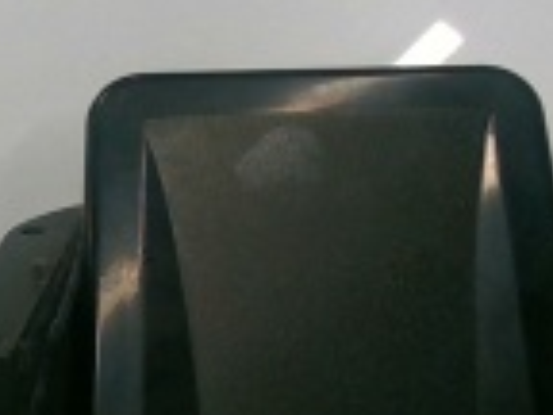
Q: Compute the norm of the vector from the eraser seen at <332, 374> to the point at <232, 121>. Measure in cm.
A: 2.7
Q: Give me the range from the camera to the eraser seen at <332, 374>. Measure in cm.
A: 7.8
Q: Could you estimate how far the point at <316, 209> is from the camera in cm?
A: 8.2
Q: Estimate the distance between the camera and the point at <182, 197>. Measure in cm.
A: 8.1
Q: What's the camera depth reading for the point at <232, 170> in cm?
A: 8.3
Q: How far from the camera would you say the point at <232, 121> is in cm?
A: 8.4
Q: what depth is the point at <455, 270> at
Measure in cm.
A: 8.2
Q: Depth reading at the point at <401, 282> in cm?
A: 8.1
